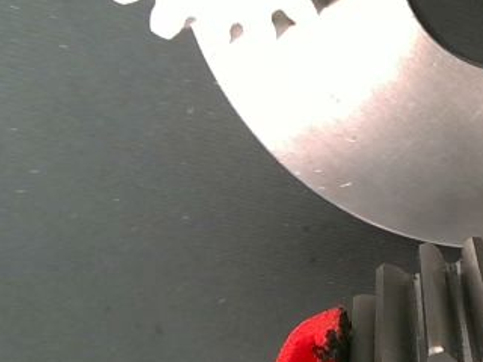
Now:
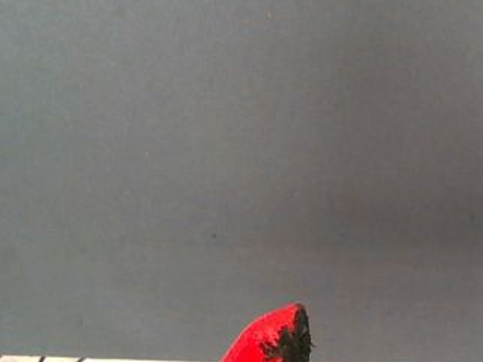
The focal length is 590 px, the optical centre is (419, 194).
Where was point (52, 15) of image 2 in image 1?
out of view
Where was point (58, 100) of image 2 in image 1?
out of view
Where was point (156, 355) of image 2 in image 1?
out of view
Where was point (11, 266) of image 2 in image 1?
out of view
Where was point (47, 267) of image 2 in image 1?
out of view
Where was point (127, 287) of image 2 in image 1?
out of view
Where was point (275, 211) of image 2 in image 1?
out of view
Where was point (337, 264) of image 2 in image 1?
out of view
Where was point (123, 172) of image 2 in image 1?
out of view
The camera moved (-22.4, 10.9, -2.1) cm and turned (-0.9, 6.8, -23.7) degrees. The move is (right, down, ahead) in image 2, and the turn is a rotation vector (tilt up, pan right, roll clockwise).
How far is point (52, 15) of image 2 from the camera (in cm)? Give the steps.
In image 1: out of view, so can't triangulate
Estimated depth ≈ 18.8 cm
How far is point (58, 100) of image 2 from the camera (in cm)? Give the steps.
In image 1: out of view, so can't triangulate
Estimated depth ≈ 20.1 cm
